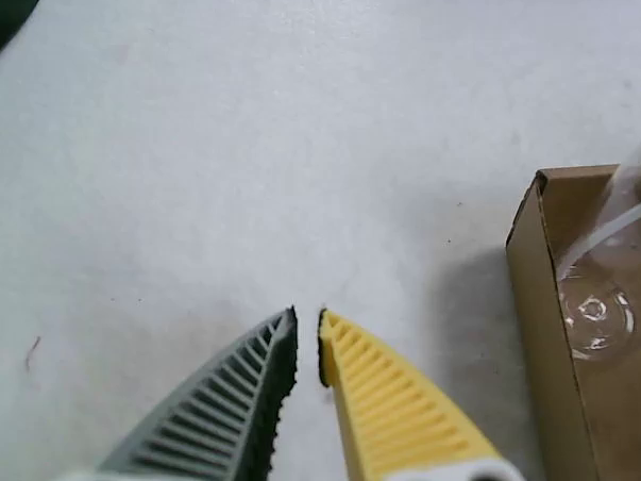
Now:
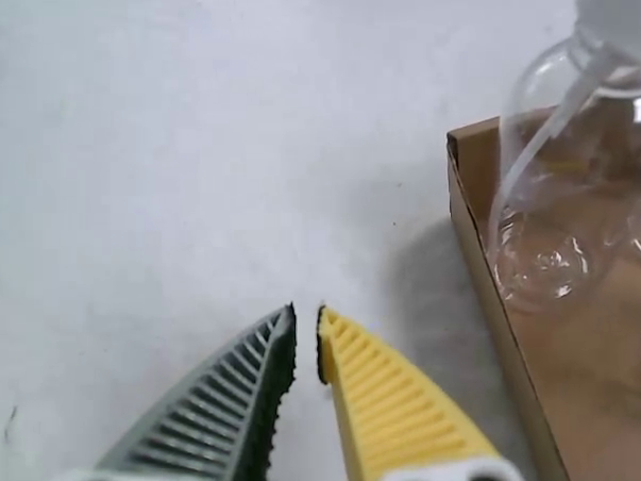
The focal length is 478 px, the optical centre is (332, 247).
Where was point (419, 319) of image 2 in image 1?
[457, 339]
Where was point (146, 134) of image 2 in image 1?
[210, 93]
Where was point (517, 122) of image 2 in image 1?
[638, 175]
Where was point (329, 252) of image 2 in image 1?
[377, 253]
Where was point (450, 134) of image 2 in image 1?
[540, 172]
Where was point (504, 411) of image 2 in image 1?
[527, 446]
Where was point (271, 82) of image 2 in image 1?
[345, 73]
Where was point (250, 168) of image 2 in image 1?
[311, 152]
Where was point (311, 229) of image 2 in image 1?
[364, 226]
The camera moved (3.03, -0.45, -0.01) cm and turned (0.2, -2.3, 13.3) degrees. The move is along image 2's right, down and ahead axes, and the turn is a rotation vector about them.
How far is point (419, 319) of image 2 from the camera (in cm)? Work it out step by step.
Match in image 1: (457, 339)
Lens distortion: small
Corrected for the turn = (457, 339) rotated by (-0.2, 2.3, -13.3) degrees = (496, 308)
Parallax in x = 496 - 419 = 77 px
Pixels from centre = 496 - 332 = 164 px
Depth = (focal length * move right - pixels from centre * move ahead) / parallax = (478 * 3.03 - 164 * (-0.01)) / 77 = (1448.34 - (-1.64)) / 77 = 1449.98 / 77 = 18.8 cm
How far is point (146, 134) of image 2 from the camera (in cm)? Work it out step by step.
Match in image 1: (210, 93)
Lens distortion: small
Corrected for the turn = (210, 93) rotated by (-0.2, 2.3, -13.3) degrees = (199, 126)
Parallax in x = 199 - 146 = 53 px
Pixels from centre = 199 - 332 = -133 px
Depth = (focal length * move right - pixels from centre * move ahead) / parallax = (478 * 3.03 - (-133) * (-0.01)) / 53 = (1448.34 - 1.33) / 53 = 1447.01 / 53 = 27.3 cm
